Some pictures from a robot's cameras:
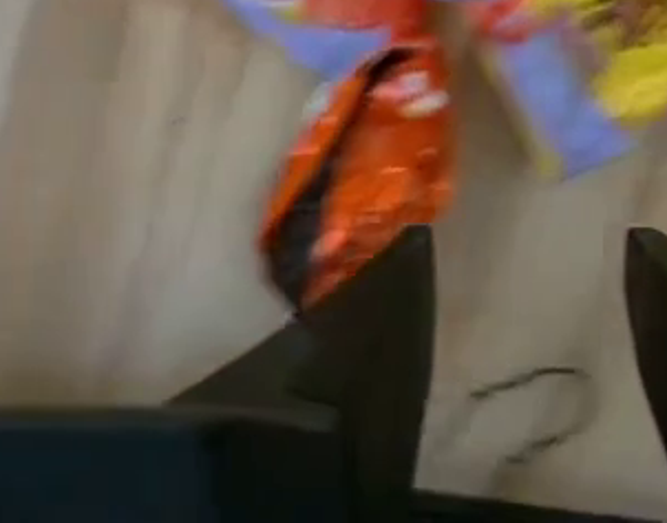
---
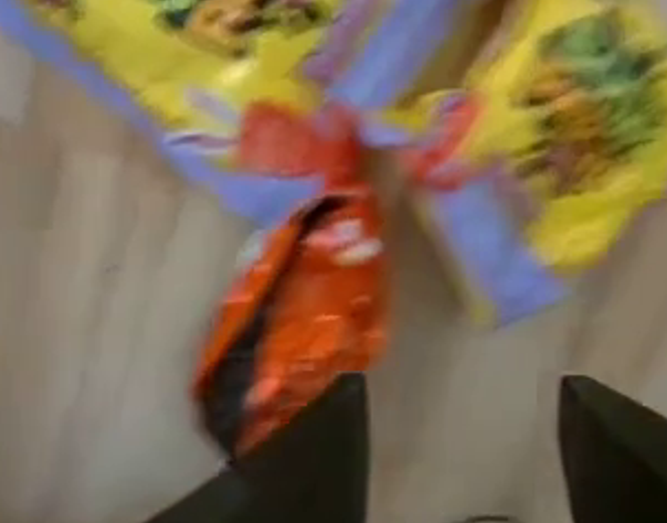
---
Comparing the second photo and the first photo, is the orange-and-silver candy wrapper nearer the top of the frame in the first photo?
Yes
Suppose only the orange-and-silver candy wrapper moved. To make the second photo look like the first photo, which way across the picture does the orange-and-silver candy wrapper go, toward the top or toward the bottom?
Toward the top
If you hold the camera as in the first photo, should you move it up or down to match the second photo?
Up
